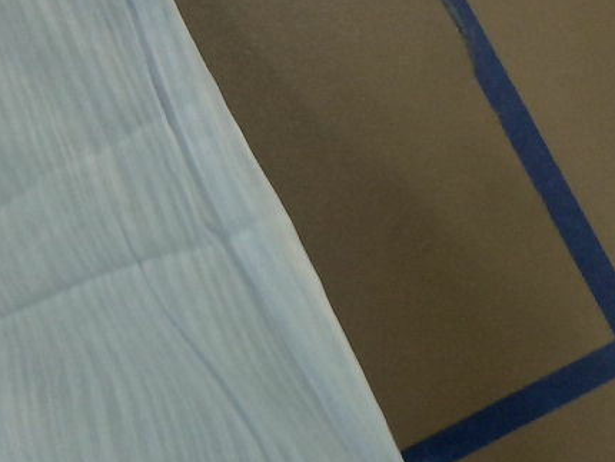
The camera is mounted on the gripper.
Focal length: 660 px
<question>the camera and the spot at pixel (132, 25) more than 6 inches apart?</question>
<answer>Yes.</answer>
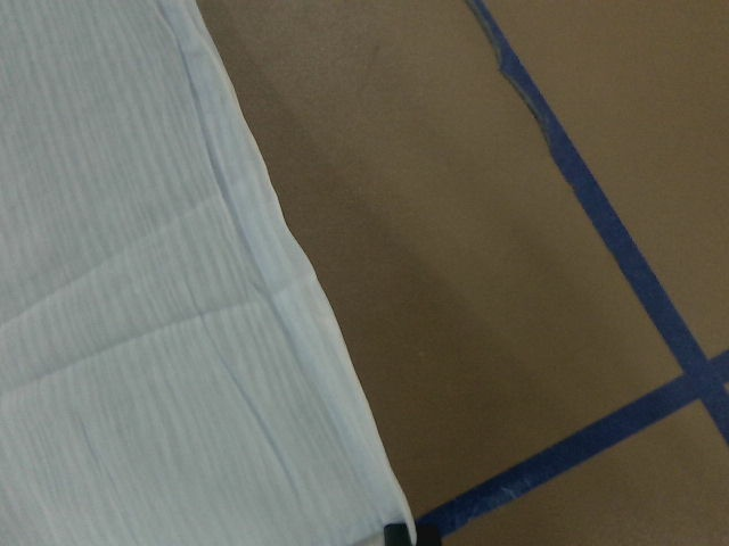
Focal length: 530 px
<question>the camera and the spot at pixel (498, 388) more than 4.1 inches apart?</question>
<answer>Yes.</answer>
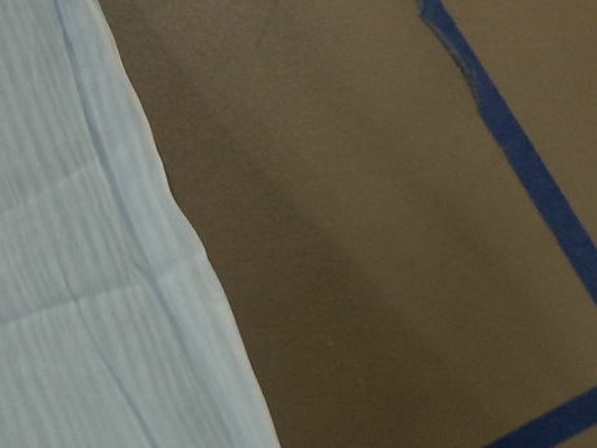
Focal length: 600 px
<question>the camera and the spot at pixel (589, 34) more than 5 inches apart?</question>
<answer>Yes.</answer>
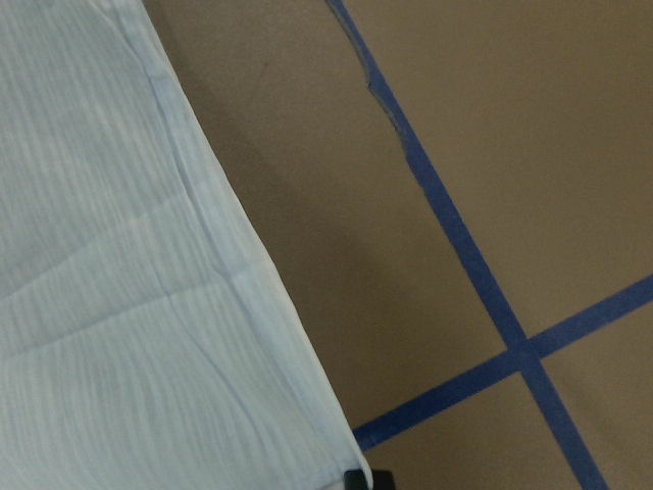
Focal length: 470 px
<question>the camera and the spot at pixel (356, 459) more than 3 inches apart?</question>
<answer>Yes.</answer>
